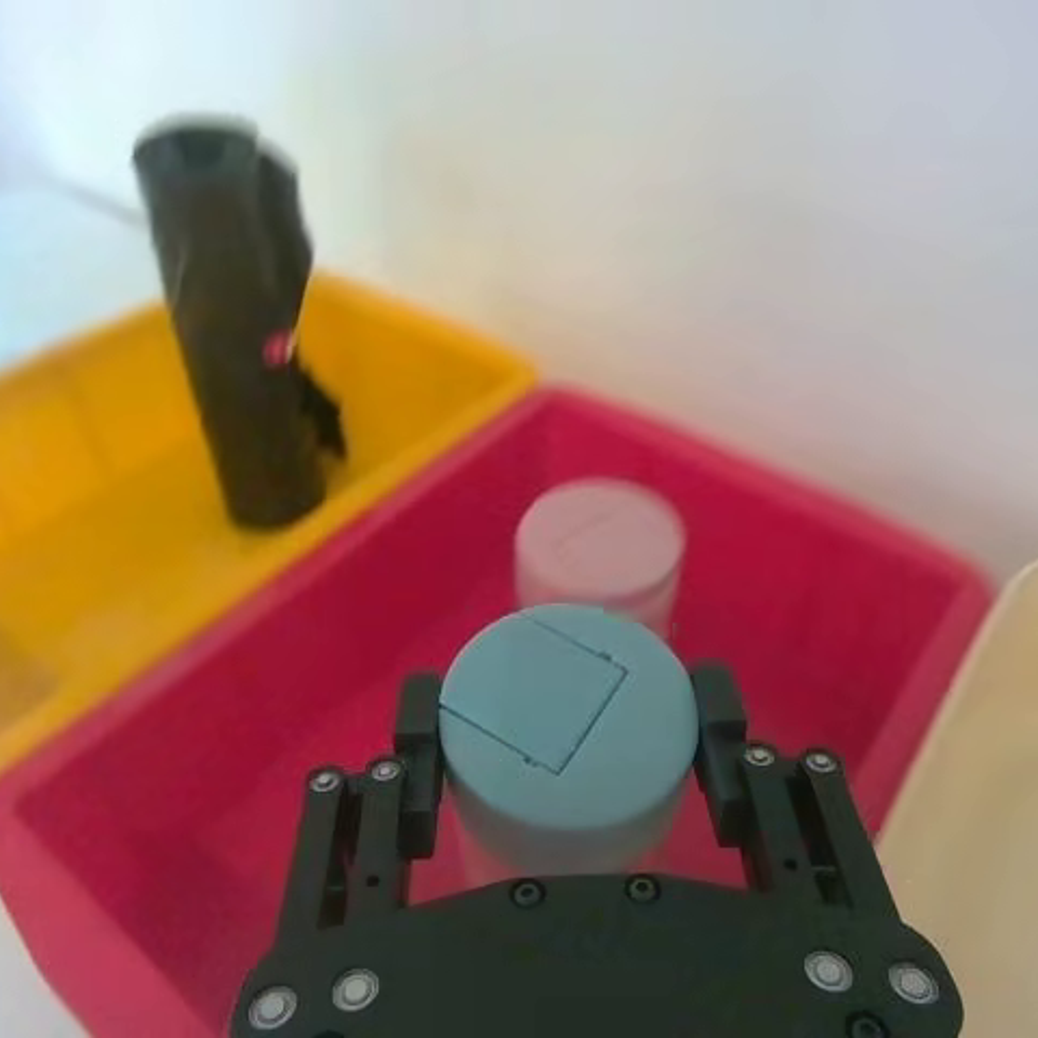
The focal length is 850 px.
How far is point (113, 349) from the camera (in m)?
0.37
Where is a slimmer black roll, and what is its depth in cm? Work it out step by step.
Position in the image: (234, 247)
Edge pixels: (177, 335), (301, 306)
Size in the image = √((301 - 177)² + (335 - 306)²) = 127 px
Physical size ≈ 4.5 cm
Depth = focal length × physical size / size in the image = 850 × 4.5 / 127 = 30.1 cm
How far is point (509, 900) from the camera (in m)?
0.11
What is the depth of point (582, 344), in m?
0.42
